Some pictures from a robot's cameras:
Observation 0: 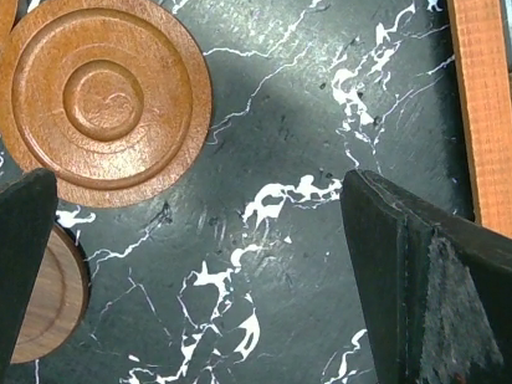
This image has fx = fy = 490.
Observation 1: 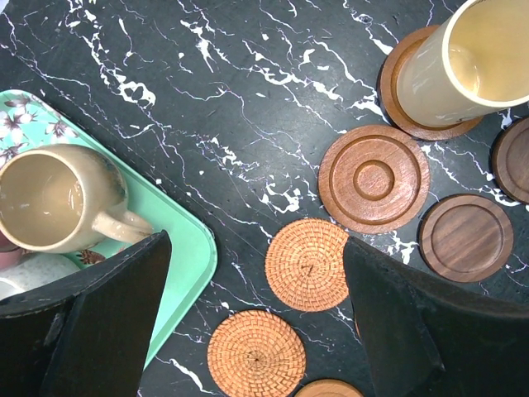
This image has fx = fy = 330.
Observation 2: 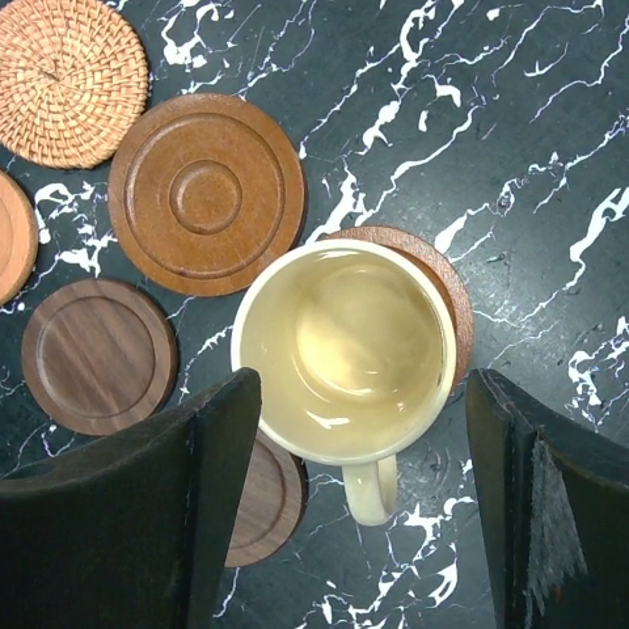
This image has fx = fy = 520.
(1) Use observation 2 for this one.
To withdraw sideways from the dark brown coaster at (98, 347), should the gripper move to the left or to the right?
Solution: Right.
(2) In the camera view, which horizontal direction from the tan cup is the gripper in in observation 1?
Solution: Right.
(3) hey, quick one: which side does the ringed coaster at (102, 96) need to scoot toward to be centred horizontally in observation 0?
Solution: Right.
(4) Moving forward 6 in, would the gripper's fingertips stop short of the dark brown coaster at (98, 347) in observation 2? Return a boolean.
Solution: False
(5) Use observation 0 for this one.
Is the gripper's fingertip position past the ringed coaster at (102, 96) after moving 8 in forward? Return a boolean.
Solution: True
